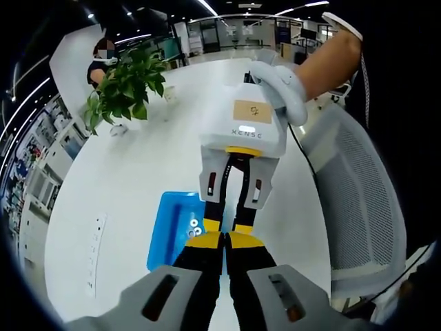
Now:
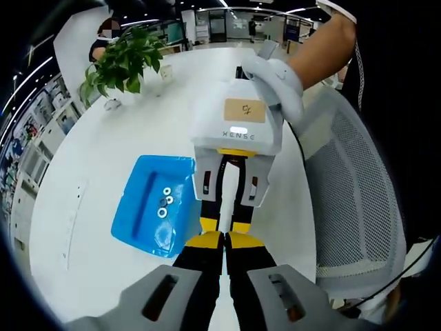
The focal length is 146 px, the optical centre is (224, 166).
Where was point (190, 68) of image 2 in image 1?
[192, 87]
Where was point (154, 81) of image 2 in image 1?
[159, 104]
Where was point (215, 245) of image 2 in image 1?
on the gripper
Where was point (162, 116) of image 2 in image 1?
[174, 143]
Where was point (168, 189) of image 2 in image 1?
[195, 221]
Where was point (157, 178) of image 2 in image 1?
[182, 210]
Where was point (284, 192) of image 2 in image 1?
[298, 210]
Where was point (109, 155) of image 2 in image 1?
[126, 186]
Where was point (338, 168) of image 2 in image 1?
[345, 182]
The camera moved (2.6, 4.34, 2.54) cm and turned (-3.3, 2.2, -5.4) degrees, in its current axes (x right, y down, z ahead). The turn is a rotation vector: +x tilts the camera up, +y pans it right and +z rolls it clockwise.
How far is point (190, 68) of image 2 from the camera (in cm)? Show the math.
Same point in image 1: (192, 87)
Lens distortion: too large to triangulate
Depth by eye: about 71.7 cm
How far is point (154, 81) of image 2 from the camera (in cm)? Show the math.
Same point in image 1: (159, 104)
Lens distortion: too large to triangulate
Depth by eye: about 64.1 cm
